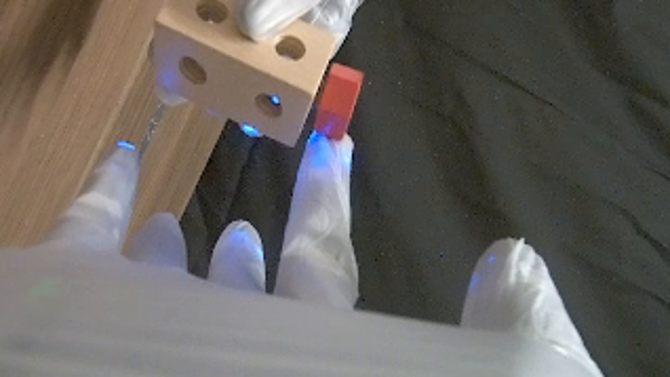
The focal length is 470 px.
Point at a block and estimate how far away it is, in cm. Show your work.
Location: (232, 72)
Opposite edges: (157, 22), (318, 91)
Size in the image = √((318 − 157)² + (91 − 22)²) = 175 px
Physical size ≈ 6.0 cm
Distance = focal length × physical size ÷ size in the image = 470 × 6.0 ÷ 175 = 16.1 cm
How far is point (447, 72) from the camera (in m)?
0.714
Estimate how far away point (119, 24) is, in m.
0.329
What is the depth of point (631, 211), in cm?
70.4
